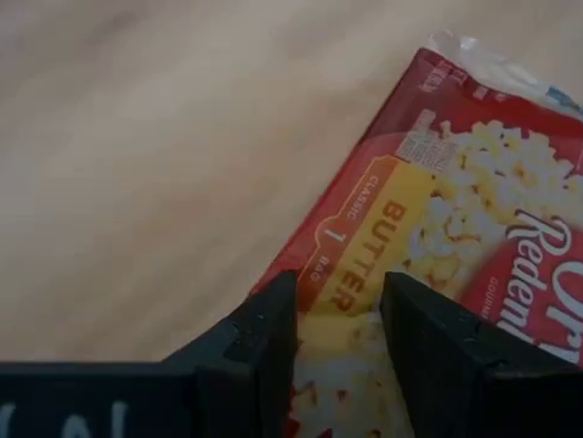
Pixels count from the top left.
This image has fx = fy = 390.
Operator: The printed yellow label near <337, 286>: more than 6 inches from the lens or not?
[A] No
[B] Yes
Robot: A
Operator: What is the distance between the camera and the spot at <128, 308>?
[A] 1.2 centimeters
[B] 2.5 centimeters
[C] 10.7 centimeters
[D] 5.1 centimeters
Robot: C
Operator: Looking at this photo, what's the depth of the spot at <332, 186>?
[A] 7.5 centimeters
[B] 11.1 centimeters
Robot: B
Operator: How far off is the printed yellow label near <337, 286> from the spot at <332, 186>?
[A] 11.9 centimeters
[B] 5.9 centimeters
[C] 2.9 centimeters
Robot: C
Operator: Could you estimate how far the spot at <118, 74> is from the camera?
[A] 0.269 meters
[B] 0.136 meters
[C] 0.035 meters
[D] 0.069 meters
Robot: B
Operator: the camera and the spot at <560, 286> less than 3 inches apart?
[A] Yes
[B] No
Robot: B
